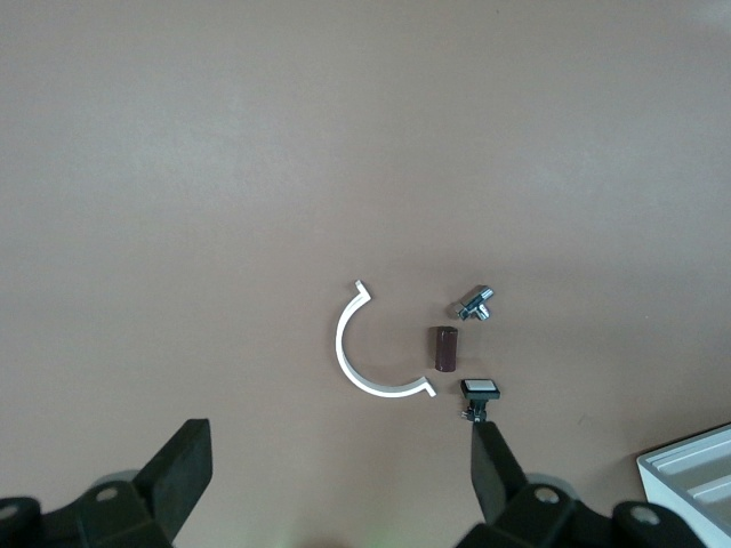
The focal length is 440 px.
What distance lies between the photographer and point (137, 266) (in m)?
0.612

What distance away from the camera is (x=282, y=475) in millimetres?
676

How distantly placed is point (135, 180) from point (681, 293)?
2.629ft

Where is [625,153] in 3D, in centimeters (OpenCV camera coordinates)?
(36.1, -17.7, 61.8)

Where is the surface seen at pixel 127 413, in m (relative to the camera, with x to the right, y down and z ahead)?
(-0.356, 0.199, 0.647)

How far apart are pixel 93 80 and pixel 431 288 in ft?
1.728

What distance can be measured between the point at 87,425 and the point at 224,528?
260 mm

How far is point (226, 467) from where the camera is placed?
0.669 metres

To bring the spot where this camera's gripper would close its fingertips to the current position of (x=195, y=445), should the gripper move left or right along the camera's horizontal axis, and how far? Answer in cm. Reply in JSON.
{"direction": "left", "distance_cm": 4.4}

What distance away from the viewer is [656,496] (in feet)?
2.145

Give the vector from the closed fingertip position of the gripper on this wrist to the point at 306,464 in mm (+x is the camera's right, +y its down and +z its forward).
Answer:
(-85, 221, 510)

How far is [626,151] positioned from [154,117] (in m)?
0.647

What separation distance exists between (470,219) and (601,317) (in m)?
0.252

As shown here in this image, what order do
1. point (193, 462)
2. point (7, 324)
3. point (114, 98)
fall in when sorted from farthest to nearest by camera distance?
point (7, 324) → point (114, 98) → point (193, 462)

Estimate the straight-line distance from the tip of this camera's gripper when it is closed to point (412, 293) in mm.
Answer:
480

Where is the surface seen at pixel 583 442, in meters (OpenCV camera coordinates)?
(0.337, 0.258, 0.692)

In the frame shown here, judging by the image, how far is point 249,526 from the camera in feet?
2.258

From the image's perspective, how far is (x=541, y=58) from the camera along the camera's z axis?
0.591 meters

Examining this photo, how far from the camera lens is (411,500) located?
0.693 m

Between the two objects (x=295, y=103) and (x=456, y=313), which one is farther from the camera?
(x=456, y=313)

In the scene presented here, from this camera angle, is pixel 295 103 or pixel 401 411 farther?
pixel 401 411

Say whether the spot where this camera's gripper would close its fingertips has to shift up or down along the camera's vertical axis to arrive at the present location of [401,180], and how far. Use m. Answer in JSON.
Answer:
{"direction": "up", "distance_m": 0.197}

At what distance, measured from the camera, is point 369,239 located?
62.1cm

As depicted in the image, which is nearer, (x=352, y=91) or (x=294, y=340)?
(x=352, y=91)

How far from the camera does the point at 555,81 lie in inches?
23.51

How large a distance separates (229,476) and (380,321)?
335 mm

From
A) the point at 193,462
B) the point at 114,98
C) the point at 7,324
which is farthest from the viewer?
the point at 7,324
